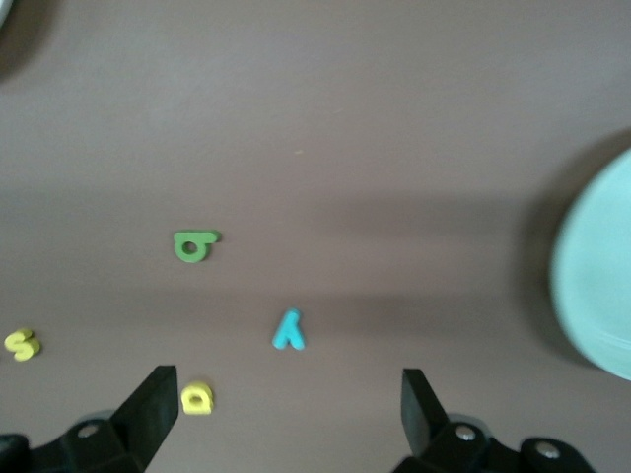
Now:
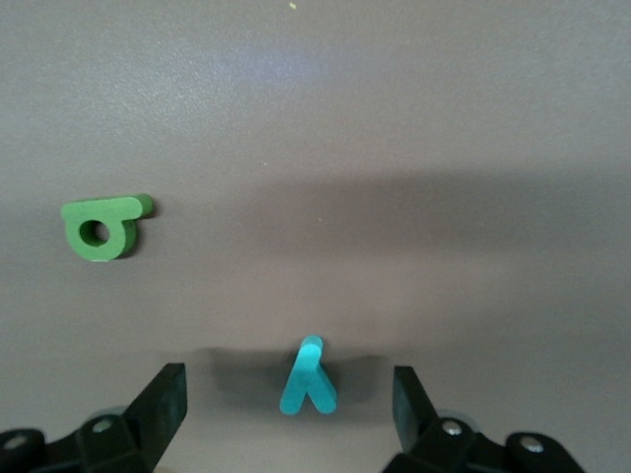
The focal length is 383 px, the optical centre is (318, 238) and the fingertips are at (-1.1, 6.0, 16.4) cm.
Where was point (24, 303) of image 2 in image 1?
[146, 281]
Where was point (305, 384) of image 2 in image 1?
[288, 333]
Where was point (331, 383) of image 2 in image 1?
[302, 333]
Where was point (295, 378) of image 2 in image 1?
[283, 329]
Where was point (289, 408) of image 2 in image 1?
[278, 345]
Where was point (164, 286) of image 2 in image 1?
[221, 276]
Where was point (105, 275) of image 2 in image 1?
[192, 269]
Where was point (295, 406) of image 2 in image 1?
[281, 344]
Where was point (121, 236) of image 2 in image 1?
[203, 250]
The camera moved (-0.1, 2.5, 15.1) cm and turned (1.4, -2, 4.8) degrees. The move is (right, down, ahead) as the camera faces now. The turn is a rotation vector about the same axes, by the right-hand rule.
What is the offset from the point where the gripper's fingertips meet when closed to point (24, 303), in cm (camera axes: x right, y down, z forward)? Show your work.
Match in image 1: (146, 281)
Lens distortion: small
With the camera's turn undone = (146, 281) rotated by (-1.4, 2, -4.8) degrees = (166, 303)
Shift in x = 166 - 24 = 142 px
Pixels from centre = 166 - 318 = -152 px
Depth = (focal length * move right - pixels from centre * move ahead) / shift = (383 * (-0.1) - (-152) * 15.1) / 142 = (-38.3 - (-2295.2)) / 142 = 2256.9 / 142 = 15.9 cm
Right of the camera: about -12.4 cm
Down from the camera: about 2.7 cm
From the fingertips = (right, down, depth) - fingertips = (-12.4, 2.7, 15.9) - (-1.1, 6.0, 16.4) = (-11.3, -3.3, -0.5) cm
Is that point where the fingertips would close? no
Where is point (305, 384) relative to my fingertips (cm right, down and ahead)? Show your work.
Match in image 1: (288, 333)
Lens distortion: small
With the camera's turn undone = (288, 333) rotated by (-1.4, 2, -4.8) degrees = (310, 344)
Shift in y = 344 - 384 = -40 px
Pixels from centre = 344 - 238 = 106 px
Depth = (focal length * move down - pixels from centre * move ahead) / shift = (383 * 2.5 - 106 * 15.1) / (-40) = (957.5 - 1600.6) / (-40) = -643.1 / (-40) = 16.1 cm
Right of the camera = (x - centre x) * depth / focal length = (305 - 318) * 16.1 / 383 = -0.5 cm
Down from the camera = (y - centre y) * depth / focal length = (384 - 238) * 16.1 / 383 = 6.1 cm
From the fingertips = (right, down, depth) - fingertips = (-0.5, 6.1, 16.1) - (-1.1, 6.0, 16.4) = (0.6, 0.1, -0.3) cm
Is that point where the fingertips would close? yes
